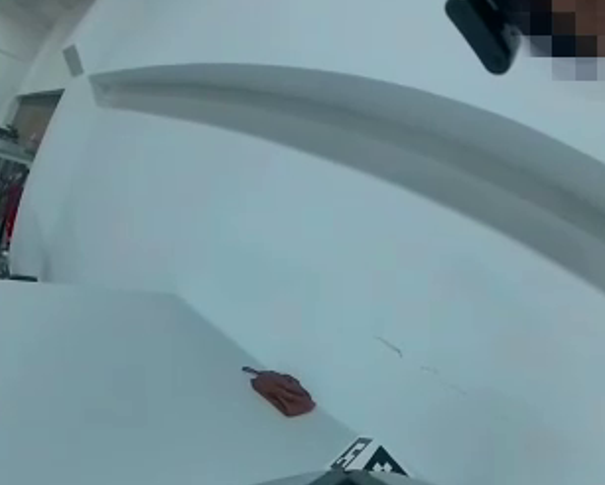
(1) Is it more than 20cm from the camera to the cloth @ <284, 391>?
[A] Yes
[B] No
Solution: [A] Yes
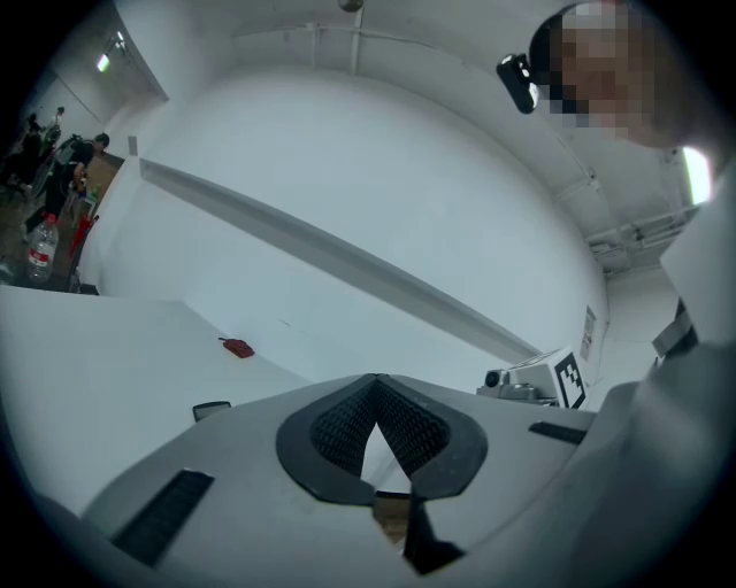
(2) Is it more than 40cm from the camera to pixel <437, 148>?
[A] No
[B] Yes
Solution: [B] Yes
